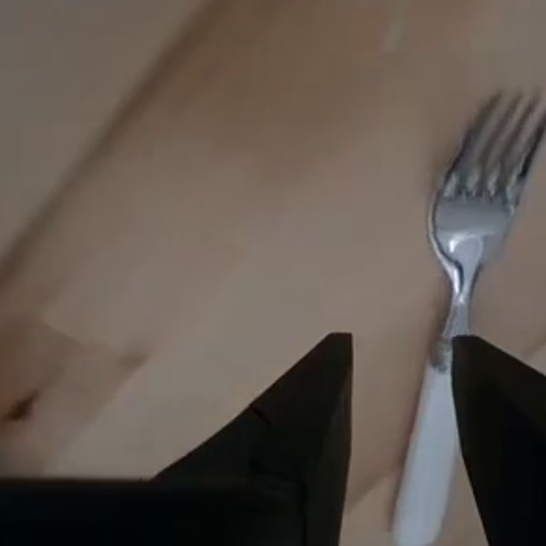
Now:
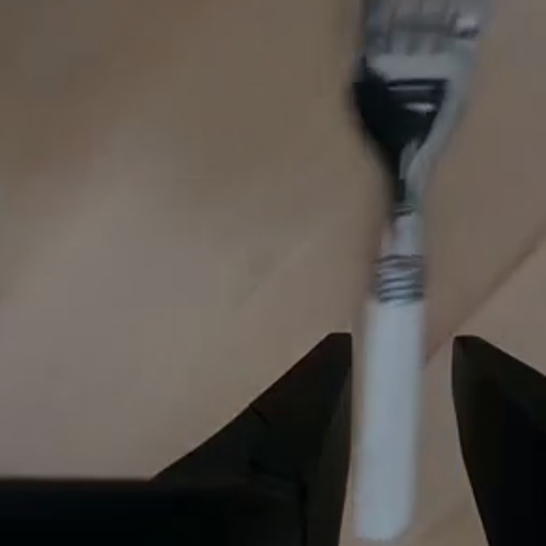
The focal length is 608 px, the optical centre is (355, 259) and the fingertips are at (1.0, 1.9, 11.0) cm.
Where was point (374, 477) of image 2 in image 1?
[413, 492]
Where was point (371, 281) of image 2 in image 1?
[430, 355]
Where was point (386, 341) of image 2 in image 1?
[436, 396]
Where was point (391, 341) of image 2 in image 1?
[443, 401]
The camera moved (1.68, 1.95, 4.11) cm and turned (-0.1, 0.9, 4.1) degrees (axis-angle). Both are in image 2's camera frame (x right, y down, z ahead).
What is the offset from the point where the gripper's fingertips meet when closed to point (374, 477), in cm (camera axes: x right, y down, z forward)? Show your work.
Match in image 1: (413, 492)
Lens distortion: small
Without the rotation = (413, 492) rotated by (0.1, -0.9, -4.1) degrees = (420, 486)
Parallax in x = 420 - 374 = 46 px
Pixels from centre = 420 - 355 = 65 px
Depth = (focal length · move right - pixels from centre · move ahead) / parallax = (608 · 1.68 - 65 · 4.11) / 46 = (1021.44 - 267.15) / 46 = 754.29 / 46 = 16.4 cm
Right of the camera = (x - centre x) · depth / focal length = (374 - 355) · 16.4 / 608 = 0.5 cm
Down from the camera = (y - centre y) · depth / focal length = (477 - 259) · 16.4 / 608 = 5.9 cm
From the fingertips = (right, down, depth) - fingertips = (0.5, 5.9, 16.4) - (1.0, 1.9, 11.0) = (-0.5, 4.0, 5.4) cm
Would closing now pinch that exact spot? no
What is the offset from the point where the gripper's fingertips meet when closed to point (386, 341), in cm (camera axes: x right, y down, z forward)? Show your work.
Match in image 1: (436, 396)
Lens distortion: small
Without the rotation = (436, 396) rotated by (0.1, -0.9, -4.1) degrees = (436, 389)
Parallax in x = 436 - 386 = 50 px
Pixels from centre = 436 - 355 = 81 px
Depth = (focal length · move right - pixels from centre · move ahead) / parallax = (608 · 1.68 - 81 · 4.11) / 50 = (1021.44 - 332.91) / 50 = 688.53 / 50 = 13.8 cm
Right of the camera = (x - centre x) · depth / focal length = (386 - 355) · 13.8 / 608 = 0.7 cm
Down from the camera = (y - centre y) · depth / focal length = (341 - 259) · 13.8 / 608 = 1.9 cm
From the fingertips = (right, down, depth) - fingertips = (0.7, 1.9, 13.8) - (1.0, 1.9, 11.0) = (-0.3, 0.0, 2.8) cm
Would closing now pinch that exact spot? no
